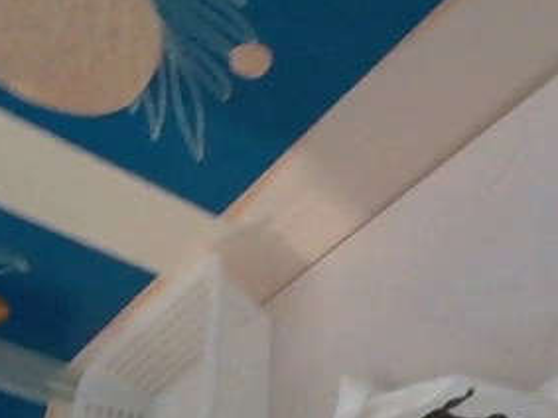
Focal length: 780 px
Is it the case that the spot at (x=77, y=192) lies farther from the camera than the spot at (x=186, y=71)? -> Yes
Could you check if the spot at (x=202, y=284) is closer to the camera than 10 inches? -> No
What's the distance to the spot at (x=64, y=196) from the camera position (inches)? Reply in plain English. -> The z-distance from the camera to the spot at (x=64, y=196) is 32.3 inches.
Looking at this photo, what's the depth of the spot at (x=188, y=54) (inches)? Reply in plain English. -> The camera depth at the spot at (x=188, y=54) is 26.9 inches.
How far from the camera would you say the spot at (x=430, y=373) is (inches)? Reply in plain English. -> From the lens, the spot at (x=430, y=373) is about 25.1 inches away.
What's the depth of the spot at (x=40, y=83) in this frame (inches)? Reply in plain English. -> Looking through the camera, the spot at (x=40, y=83) is about 28.2 inches away.
